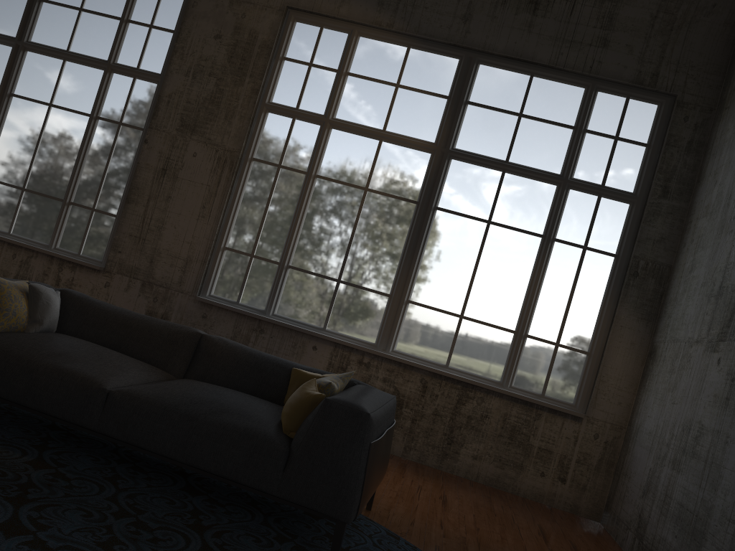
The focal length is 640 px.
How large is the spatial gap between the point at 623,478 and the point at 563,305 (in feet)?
5.72

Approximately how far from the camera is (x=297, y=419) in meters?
3.44

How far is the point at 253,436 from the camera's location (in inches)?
132

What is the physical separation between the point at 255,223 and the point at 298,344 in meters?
1.43

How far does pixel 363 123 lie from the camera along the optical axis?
6.94m

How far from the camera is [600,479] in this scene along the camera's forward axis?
6.28 m

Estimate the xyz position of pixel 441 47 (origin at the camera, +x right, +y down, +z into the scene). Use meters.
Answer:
(0.80, -2.67, 6.85)

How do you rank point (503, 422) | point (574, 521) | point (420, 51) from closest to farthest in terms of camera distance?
point (574, 521), point (503, 422), point (420, 51)

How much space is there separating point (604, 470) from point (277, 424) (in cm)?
407

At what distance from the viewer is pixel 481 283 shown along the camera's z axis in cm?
664

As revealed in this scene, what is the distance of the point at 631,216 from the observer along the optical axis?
648 centimetres

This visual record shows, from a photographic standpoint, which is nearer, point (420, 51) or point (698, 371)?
point (698, 371)

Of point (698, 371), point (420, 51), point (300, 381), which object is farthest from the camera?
point (420, 51)

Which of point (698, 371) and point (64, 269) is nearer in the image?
point (698, 371)

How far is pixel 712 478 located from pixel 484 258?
312 centimetres

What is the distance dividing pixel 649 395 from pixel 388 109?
155 inches

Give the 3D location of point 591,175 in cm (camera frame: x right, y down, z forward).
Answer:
(232, -125, 658)

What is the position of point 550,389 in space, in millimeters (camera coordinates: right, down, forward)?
(1859, 956, 6476)

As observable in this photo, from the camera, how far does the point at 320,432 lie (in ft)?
10.6

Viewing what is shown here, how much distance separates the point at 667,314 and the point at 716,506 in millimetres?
2442

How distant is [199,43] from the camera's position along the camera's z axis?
7.18m

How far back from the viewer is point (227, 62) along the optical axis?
712 cm

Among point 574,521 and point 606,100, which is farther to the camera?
point 606,100
